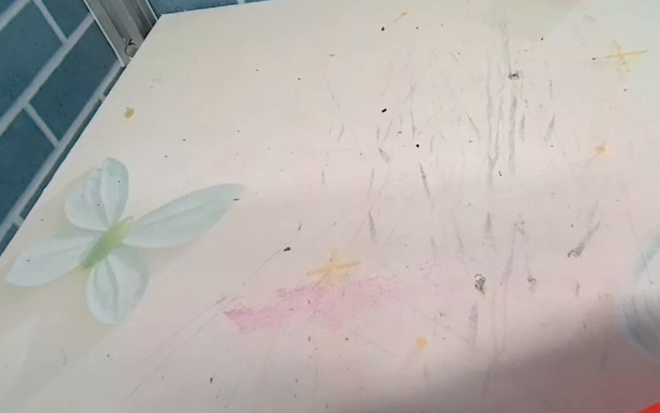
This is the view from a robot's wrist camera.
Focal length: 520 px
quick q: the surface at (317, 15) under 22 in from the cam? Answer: Yes.
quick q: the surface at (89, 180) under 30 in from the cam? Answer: Yes.
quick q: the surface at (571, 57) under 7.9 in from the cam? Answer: No.
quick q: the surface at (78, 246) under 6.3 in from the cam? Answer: No.
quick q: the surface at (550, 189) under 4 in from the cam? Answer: No.
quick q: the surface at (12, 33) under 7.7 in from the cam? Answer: No.
